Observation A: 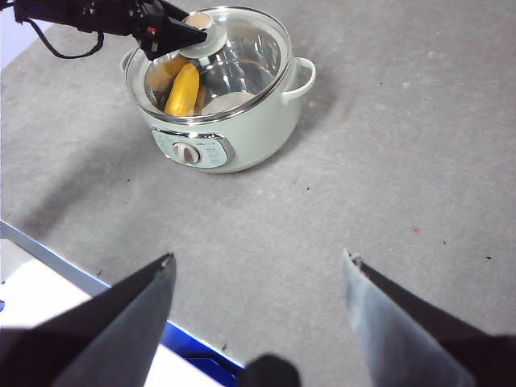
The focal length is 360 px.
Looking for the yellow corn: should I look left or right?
Left.

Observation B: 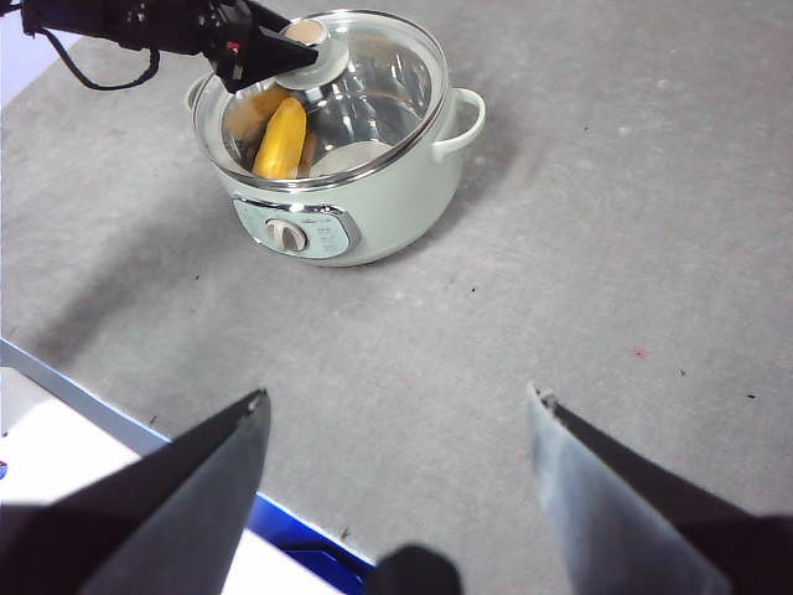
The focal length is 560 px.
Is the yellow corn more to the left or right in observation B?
Left.

